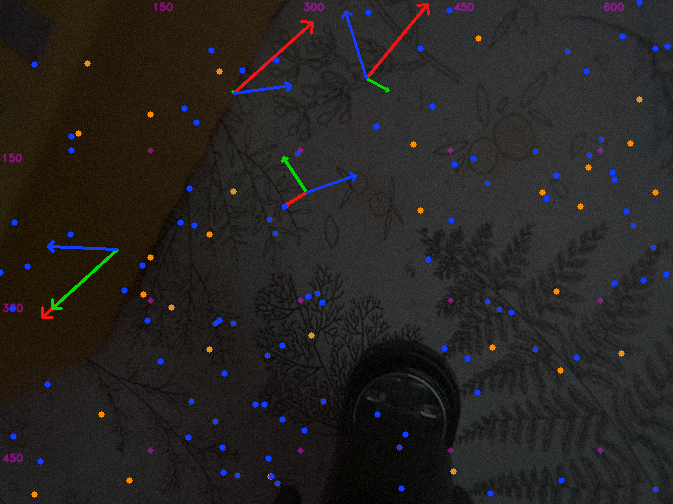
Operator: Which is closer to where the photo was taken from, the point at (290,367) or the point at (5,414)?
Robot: point at (290,367)
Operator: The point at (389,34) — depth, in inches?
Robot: 4.7
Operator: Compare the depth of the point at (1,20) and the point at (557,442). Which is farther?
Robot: point at (1,20)
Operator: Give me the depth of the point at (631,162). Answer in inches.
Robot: 4.2
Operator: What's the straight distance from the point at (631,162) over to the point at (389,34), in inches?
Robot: 3.1
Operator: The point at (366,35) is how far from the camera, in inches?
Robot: 4.8
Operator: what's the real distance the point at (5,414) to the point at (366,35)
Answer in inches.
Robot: 7.3
